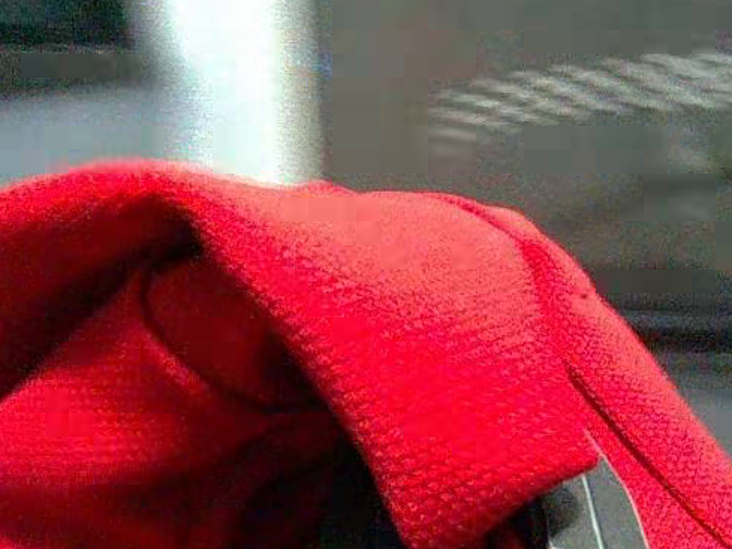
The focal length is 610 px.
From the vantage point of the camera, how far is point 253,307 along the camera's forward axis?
0.217ft

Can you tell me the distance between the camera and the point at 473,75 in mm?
345

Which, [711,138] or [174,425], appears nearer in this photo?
[174,425]

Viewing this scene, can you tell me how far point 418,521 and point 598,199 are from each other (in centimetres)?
34.2

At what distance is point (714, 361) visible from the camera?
373 mm

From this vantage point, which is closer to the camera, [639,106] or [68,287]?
[68,287]

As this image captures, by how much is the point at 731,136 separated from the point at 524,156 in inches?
4.49

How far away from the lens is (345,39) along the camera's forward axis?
345mm

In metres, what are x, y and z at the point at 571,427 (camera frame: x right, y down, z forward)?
(0.022, 0.017, 0.065)

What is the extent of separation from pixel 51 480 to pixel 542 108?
32.8 cm

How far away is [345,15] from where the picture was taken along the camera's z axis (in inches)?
13.43

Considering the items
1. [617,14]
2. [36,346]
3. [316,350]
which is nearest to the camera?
[316,350]

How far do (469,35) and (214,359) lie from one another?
1.013 ft

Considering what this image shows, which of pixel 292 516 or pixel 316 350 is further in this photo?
pixel 292 516

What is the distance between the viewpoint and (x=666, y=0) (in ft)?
1.033

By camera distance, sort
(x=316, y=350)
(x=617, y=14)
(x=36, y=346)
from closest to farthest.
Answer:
(x=316, y=350), (x=36, y=346), (x=617, y=14)

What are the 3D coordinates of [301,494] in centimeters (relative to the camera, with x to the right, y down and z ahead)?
(-0.9, 3.1, 8.7)

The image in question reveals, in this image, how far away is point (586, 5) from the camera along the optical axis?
322 mm

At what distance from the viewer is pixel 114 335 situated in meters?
0.075

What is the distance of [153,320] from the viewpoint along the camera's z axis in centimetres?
7.4

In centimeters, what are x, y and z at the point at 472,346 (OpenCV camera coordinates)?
(1.1, 0.7, 6.2)

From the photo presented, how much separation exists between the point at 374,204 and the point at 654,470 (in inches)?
2.11

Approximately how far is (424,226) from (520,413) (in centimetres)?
2.7
